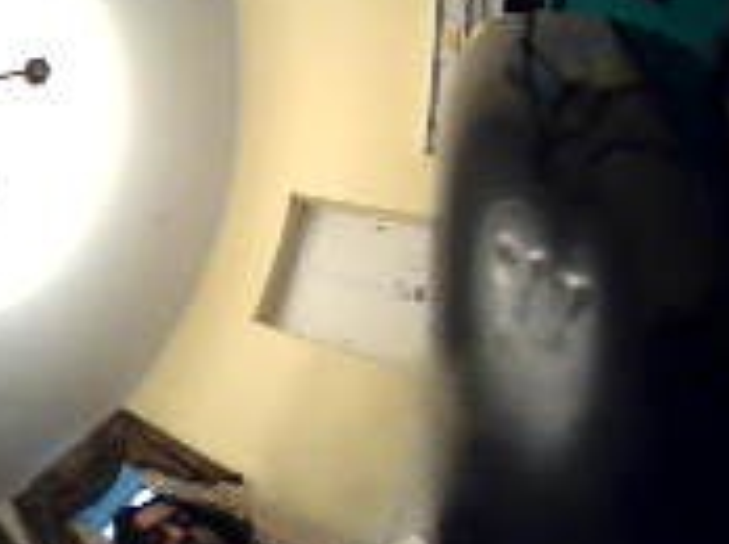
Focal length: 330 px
Let me know the depth of point (232, 341).

about 10.7 feet

For the log: distance between point (412, 182) and point (253, 190)?

about 6.4 feet

how far away is point (387, 366) from the camera in this shot

about 9.8 feet

